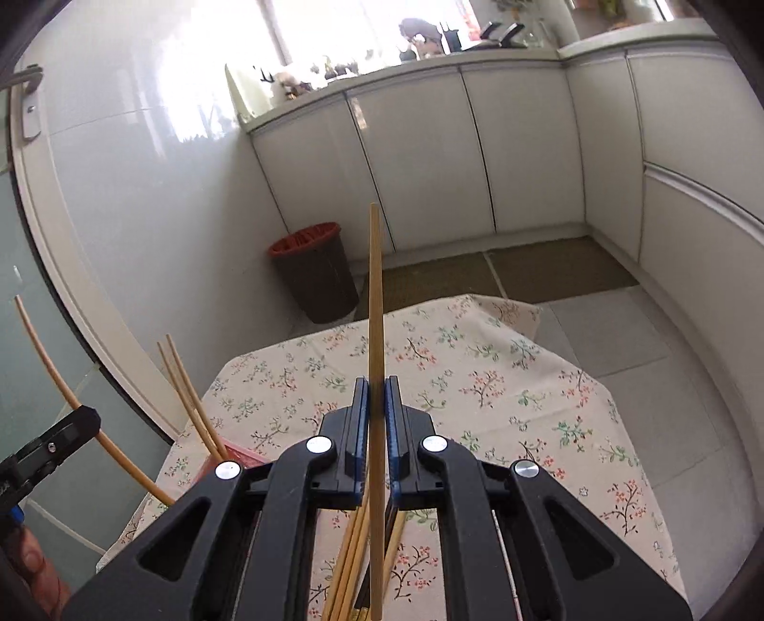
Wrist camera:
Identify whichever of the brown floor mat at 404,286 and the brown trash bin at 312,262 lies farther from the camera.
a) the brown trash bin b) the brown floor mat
b
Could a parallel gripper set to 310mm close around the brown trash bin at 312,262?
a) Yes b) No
a
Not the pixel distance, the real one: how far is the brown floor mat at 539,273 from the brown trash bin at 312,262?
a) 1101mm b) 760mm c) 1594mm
b
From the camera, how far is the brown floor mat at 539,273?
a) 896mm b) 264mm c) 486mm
a
